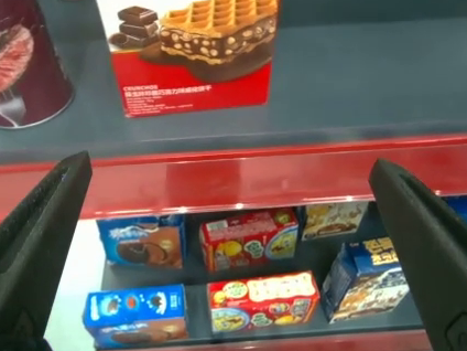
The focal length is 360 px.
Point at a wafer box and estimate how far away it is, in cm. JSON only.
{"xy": [191, 34], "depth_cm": 20.2}
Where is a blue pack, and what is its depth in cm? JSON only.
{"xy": [131, 317], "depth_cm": 47.9}
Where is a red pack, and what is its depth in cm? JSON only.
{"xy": [251, 238], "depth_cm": 55.9}
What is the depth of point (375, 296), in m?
0.49
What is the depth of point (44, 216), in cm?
9.5
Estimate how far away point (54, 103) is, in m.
0.24
